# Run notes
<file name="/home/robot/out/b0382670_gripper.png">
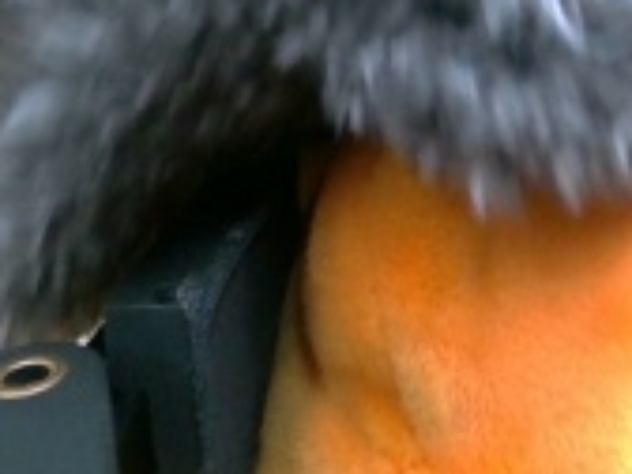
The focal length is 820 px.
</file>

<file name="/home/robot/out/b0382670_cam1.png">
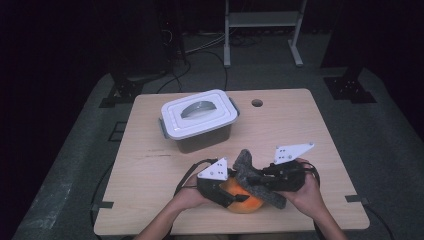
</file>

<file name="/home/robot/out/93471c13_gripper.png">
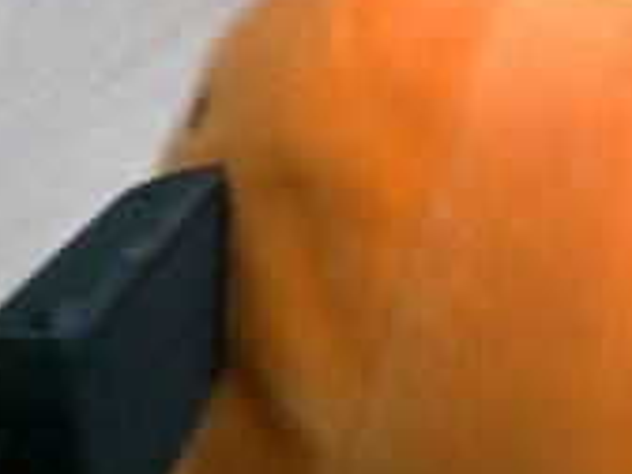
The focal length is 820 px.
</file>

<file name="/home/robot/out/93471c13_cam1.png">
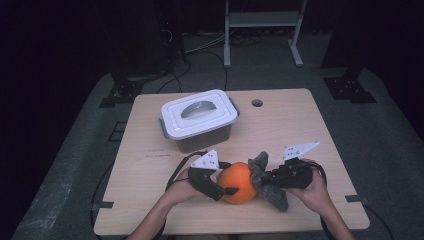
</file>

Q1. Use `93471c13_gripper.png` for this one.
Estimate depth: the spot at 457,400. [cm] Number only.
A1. 7.8

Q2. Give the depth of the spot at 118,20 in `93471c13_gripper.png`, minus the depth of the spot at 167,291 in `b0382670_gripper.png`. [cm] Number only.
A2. 22.3

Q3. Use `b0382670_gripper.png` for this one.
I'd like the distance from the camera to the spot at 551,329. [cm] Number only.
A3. 7.0

